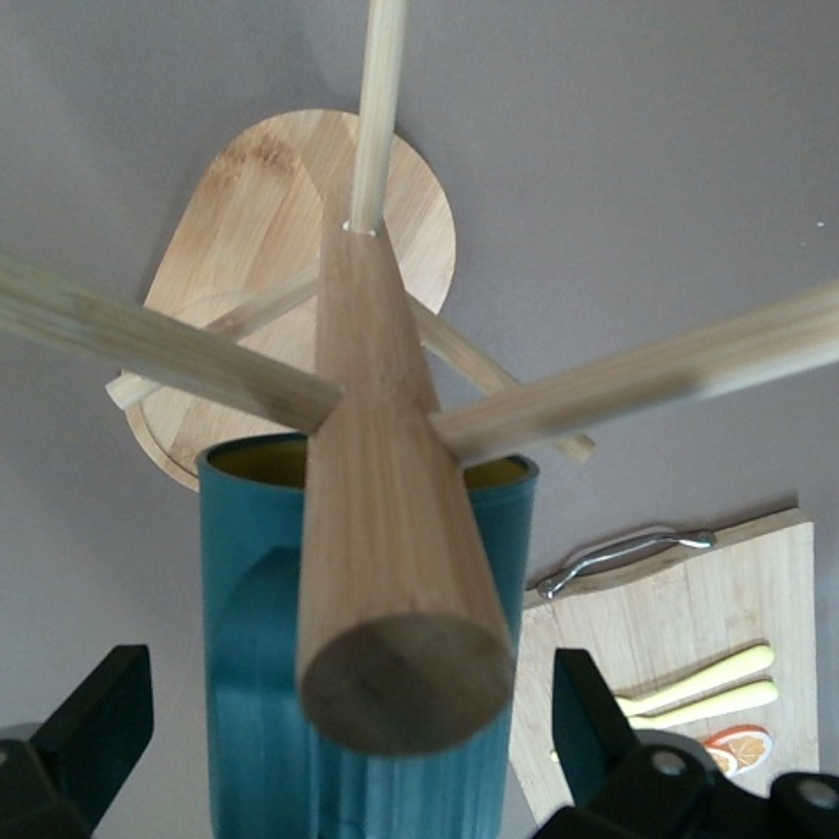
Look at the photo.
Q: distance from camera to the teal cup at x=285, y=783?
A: approximately 0.118 m
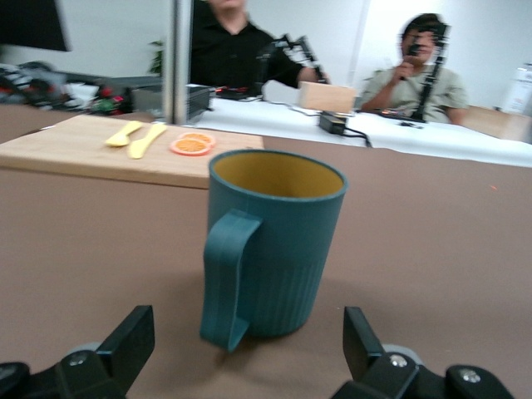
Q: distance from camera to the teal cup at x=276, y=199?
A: approximately 0.154 m
